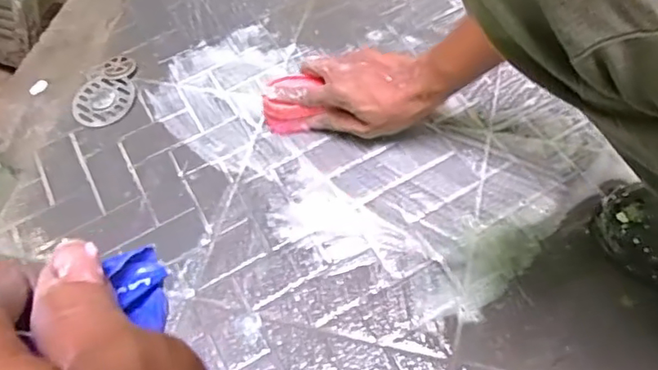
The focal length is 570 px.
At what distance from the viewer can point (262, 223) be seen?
57.2 cm

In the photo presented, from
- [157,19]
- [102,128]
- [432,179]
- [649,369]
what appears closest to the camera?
[649,369]

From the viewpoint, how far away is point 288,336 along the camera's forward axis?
508 millimetres

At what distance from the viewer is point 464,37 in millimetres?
505

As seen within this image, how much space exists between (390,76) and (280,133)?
14.1cm

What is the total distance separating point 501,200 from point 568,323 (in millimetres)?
132

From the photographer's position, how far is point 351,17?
0.717 meters

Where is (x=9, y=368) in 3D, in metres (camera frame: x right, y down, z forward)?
(-0.056, 0.032, 0.101)

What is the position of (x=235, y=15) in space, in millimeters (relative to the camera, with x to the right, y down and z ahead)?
(-122, -222, 742)

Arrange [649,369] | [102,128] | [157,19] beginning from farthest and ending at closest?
[157,19] > [102,128] > [649,369]

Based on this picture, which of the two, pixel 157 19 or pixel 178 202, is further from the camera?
pixel 157 19

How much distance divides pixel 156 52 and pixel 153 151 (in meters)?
0.154

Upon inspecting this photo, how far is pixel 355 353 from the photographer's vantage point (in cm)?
49.4

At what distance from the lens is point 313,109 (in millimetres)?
601

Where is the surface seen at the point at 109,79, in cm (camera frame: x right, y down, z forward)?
(-26.6, -12.8, 69.0)

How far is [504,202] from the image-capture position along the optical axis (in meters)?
0.562

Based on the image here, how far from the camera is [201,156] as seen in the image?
0.625m

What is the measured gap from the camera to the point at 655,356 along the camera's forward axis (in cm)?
47.4

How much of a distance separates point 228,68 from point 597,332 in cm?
48.9

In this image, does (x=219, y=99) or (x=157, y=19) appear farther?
(x=157, y=19)

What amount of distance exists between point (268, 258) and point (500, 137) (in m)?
0.275

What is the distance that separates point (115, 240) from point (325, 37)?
0.342 m

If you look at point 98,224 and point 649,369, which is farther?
point 98,224
